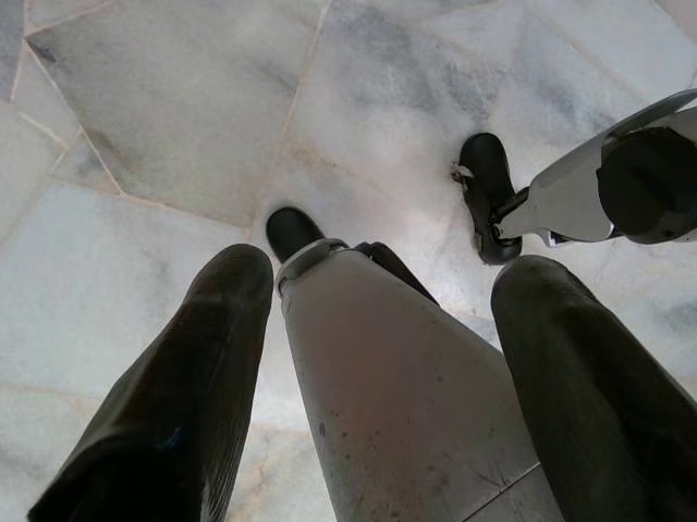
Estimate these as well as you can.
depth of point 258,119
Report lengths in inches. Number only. 23.3
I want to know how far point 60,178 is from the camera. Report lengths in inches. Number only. 22.2
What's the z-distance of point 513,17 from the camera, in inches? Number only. 24.6
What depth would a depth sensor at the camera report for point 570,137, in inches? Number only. 26.4
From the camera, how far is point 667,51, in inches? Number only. 26.6
